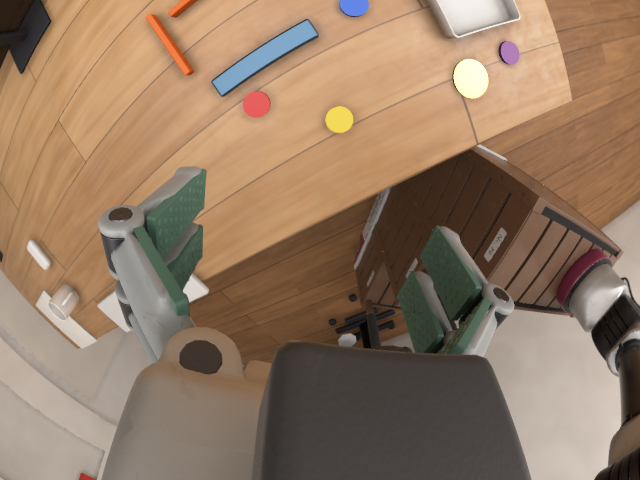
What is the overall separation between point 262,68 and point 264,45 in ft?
0.122

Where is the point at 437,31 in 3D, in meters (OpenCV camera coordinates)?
(0.187, -0.332, 0.326)

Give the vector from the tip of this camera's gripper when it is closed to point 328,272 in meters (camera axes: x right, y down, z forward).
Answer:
(0.051, 0.184, 1.431)

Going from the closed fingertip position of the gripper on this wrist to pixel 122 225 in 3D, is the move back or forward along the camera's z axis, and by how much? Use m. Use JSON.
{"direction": "back", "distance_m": 0.069}

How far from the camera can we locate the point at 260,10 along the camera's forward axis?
31.3cm

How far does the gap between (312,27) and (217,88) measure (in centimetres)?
17.3

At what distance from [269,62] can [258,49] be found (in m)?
0.028

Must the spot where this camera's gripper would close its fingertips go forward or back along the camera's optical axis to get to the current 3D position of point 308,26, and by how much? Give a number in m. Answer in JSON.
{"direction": "forward", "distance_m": 0.184}

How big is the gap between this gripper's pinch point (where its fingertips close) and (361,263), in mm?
1169

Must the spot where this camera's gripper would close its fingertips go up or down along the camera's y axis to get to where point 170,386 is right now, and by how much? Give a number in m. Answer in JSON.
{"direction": "down", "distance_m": 0.024}

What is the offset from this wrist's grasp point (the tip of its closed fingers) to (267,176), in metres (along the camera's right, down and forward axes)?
(-0.089, -0.112, 0.336)

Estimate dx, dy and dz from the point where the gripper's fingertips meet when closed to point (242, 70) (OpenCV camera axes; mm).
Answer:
(-115, -258, 220)

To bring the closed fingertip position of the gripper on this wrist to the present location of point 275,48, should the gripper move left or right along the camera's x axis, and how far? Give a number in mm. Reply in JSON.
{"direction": "left", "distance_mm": 63}

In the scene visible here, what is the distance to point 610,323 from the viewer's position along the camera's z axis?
32.8cm

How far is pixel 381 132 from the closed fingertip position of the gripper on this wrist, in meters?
0.358

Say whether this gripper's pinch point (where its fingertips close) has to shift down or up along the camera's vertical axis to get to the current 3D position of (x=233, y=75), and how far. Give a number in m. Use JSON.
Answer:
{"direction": "up", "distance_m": 0.253}

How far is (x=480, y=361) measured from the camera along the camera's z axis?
0.032 meters

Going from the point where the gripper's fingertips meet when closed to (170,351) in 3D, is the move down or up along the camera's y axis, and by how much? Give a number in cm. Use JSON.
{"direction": "down", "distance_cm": 2.0}

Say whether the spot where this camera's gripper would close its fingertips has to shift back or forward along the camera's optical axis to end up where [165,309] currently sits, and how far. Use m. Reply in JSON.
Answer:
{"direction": "back", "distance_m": 0.081}

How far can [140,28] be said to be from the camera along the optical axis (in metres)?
0.303
